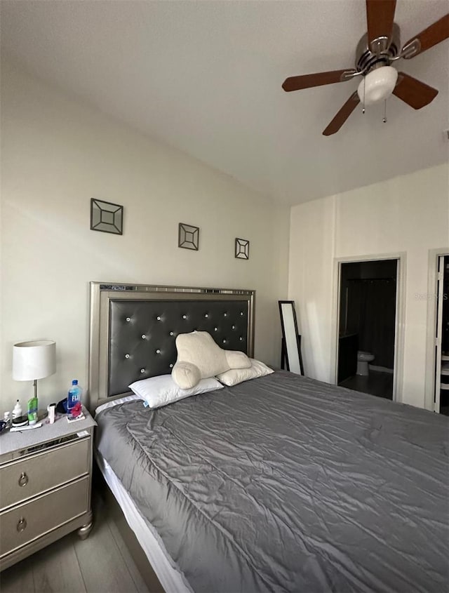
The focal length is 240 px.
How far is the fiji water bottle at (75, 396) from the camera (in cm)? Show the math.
Endpoints: (72, 380), (71, 412)
Actual size ≈ 20.3 cm
Size in the image = √((72 − 71)² + (412 − 380)²) = 32 px
Distance from the camera = focal length × actual size / size in the image = 240 × 20.3 / 32 = 152.2 cm
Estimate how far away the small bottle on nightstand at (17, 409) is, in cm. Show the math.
Endpoints: (18, 399), (15, 418)
Actual size ≈ 11.3 cm
Size in the image = √((18 − 15)² + (418 − 399)²) = 19 px
Distance from the camera = focal length × actual size / size in the image = 240 × 11.3 / 19 = 142.7 cm
